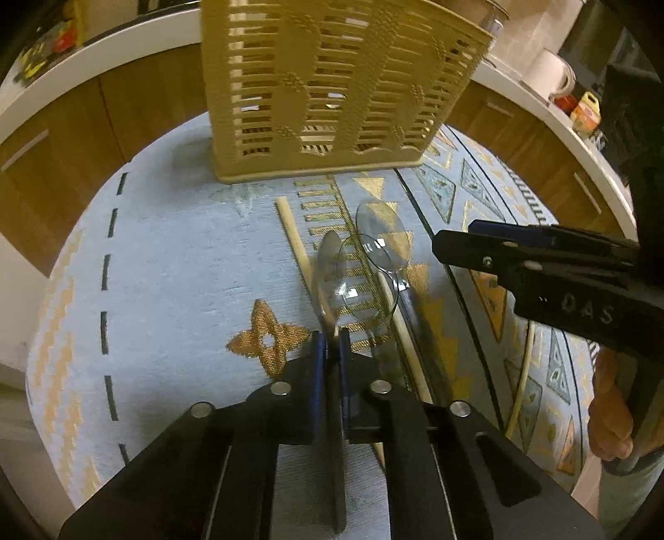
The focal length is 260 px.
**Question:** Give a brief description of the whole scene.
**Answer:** A black gripper reaches over a pale blue, patterned surface where spoons and thin pale sticks lie near a yellowish slatted basket. A hand is visible at the right, near another black device marked DAS. Wooden kitchen cabinets with a light countertop curve around the background.

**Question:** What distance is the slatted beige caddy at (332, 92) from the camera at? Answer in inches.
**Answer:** About 4.7in.

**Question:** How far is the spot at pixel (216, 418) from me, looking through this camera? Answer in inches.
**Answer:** About 2.6in.

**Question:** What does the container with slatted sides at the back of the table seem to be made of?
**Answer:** It seems to be made of molded plastic.

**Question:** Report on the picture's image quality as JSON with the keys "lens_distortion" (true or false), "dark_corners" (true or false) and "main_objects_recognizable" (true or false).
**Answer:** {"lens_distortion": true, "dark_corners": true, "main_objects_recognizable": true}

